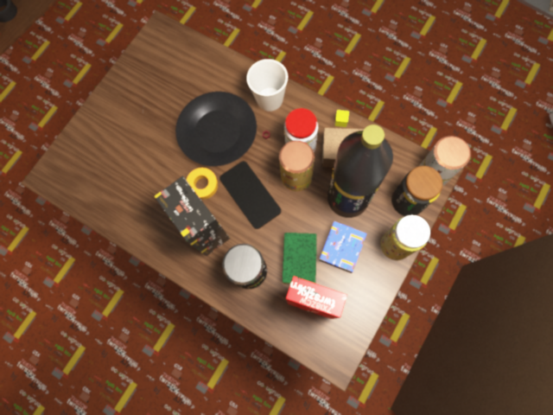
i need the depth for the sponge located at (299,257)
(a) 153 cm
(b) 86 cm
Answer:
b
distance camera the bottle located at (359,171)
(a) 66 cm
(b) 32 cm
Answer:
a
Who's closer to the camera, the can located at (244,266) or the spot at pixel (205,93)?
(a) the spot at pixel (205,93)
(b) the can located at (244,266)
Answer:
b
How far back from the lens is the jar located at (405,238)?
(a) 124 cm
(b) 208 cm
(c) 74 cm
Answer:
c
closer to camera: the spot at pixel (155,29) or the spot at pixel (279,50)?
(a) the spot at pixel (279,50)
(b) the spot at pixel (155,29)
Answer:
b
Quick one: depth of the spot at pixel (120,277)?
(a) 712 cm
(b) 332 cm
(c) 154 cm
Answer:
c
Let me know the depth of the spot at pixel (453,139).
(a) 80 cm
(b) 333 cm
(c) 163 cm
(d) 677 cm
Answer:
a
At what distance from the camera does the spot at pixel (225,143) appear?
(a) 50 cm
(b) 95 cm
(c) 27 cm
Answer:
b
